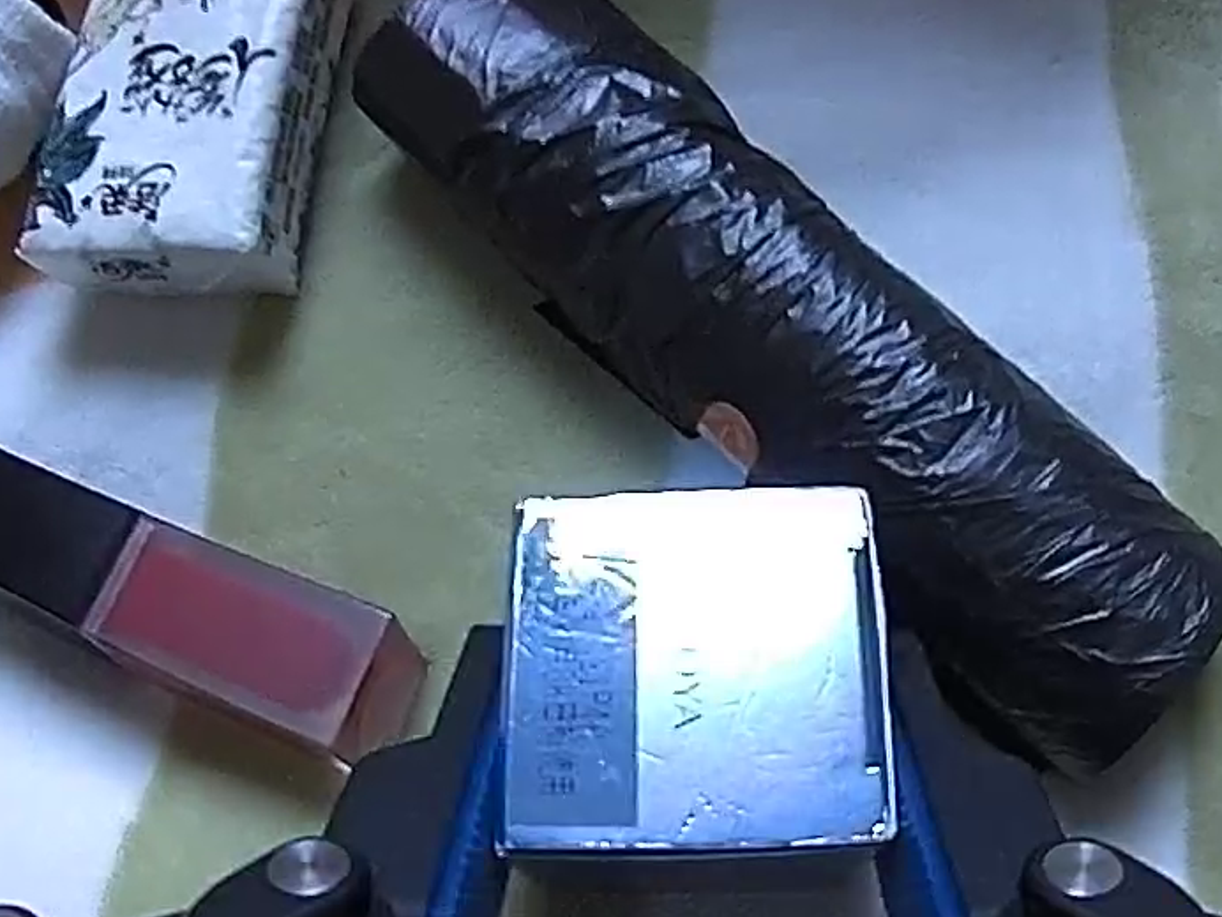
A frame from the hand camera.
[request] Where should a robot be, right or left of the lip gloss, to pull it away from the side edge of the picture it's nearest?
[reply] Right.
[request] Splitting the image down the middle, would the left piece hold less or more of the lip gloss than the right piece?
[reply] More.
